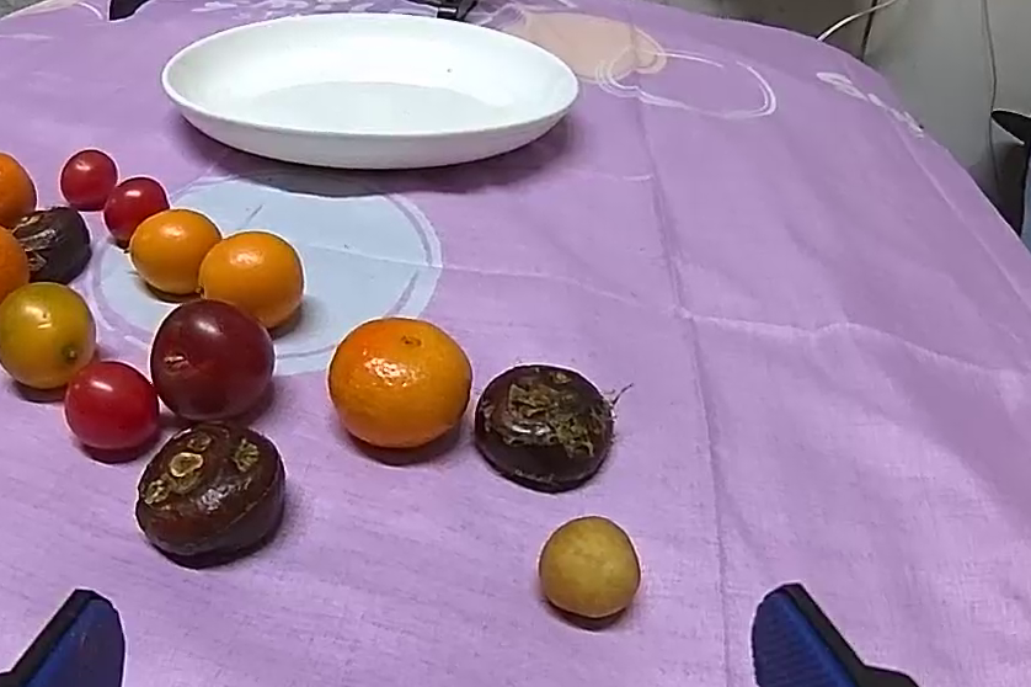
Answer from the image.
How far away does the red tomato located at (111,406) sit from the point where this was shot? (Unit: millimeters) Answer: 218 mm
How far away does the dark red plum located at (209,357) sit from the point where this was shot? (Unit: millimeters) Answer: 223 mm
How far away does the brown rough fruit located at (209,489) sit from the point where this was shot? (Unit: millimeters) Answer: 194 mm
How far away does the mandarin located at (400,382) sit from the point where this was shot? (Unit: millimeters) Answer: 223 mm
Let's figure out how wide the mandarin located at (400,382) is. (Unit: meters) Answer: 0.044 m
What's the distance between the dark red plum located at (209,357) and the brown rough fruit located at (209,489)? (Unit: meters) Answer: 0.047 m
